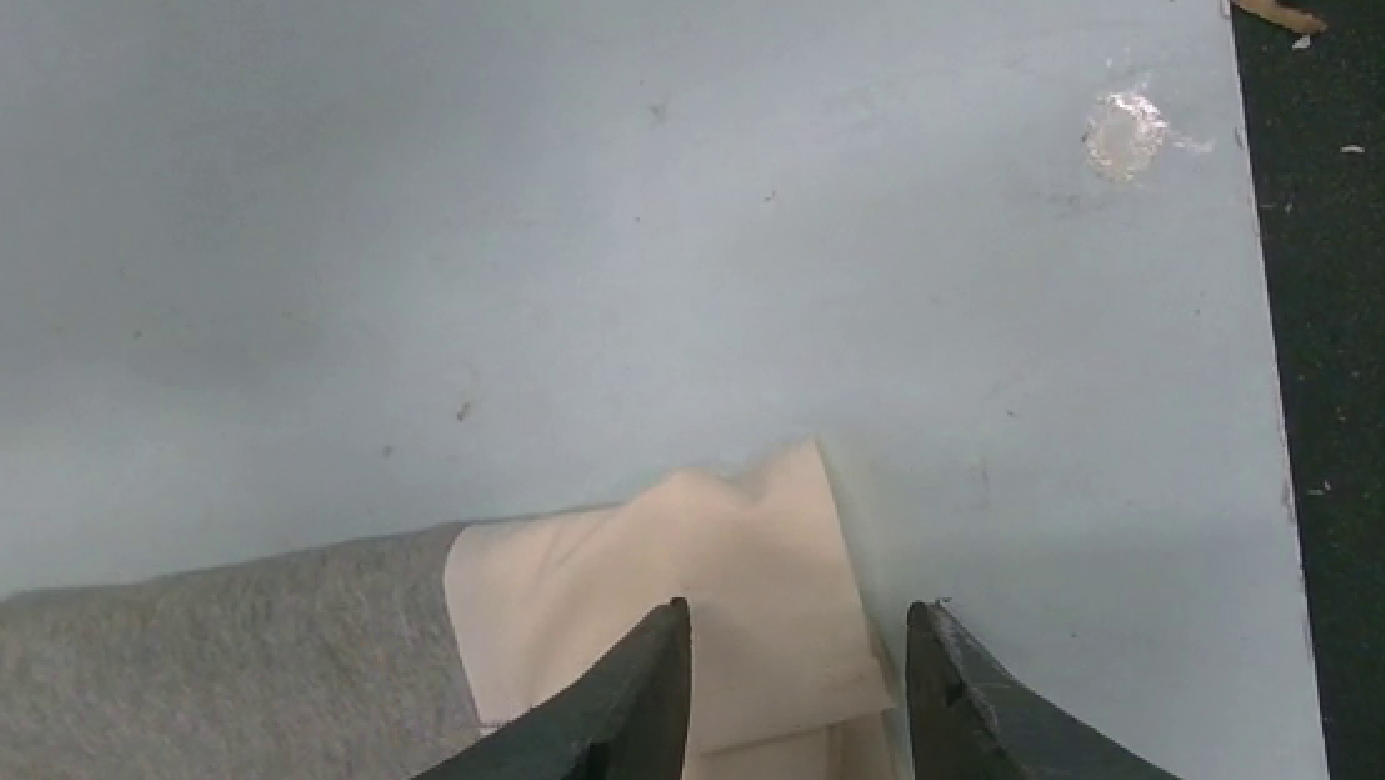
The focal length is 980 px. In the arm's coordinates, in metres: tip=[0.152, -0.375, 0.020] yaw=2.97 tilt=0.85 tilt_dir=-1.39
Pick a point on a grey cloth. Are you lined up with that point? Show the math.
Grey cloth: at (291, 683)
Where the gripper would land if it went straight down: (809, 624)
Gap right in the image: about -0.104 m
Gap up in the image: about -0.017 m
Image right, in the arm's axes = (cos(yaw), sin(yaw)) = (cos(2.97), sin(2.97)) = (-0.985, 0.171)
Image up, in the arm's axes = (-sin(yaw), cos(yaw)) = (-0.171, -0.985)
Move = gap right * image right + gap up * image up = -0.104 * (-0.985, 0.171) + (-0.017) * (-0.171, -0.985) = (0.105, -0.001) m
Goal = tip + move = (0.152, -0.375) + (0.105, -0.001) = (0.257, -0.376) m
Distance to move = sqrt(0.105^2 + (-0.001)^2) = 0.105 m
Lined up (within 0.02 m)? 0.105 >= 0.02, so no
